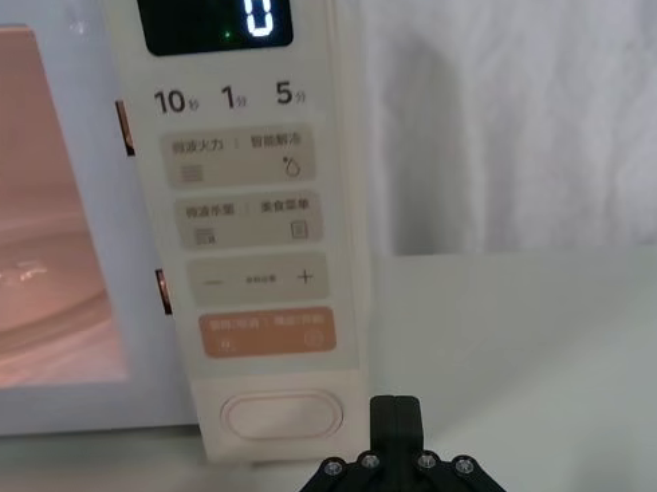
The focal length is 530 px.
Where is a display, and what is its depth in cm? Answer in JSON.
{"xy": [215, 12], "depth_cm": 18.5}
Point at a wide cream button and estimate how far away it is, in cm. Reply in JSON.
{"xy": [284, 414], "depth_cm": 25.2}
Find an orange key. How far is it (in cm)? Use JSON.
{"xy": [268, 331], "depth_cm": 23.4}
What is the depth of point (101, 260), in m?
0.22
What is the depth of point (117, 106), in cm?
19.8
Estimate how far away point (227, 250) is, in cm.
21.9
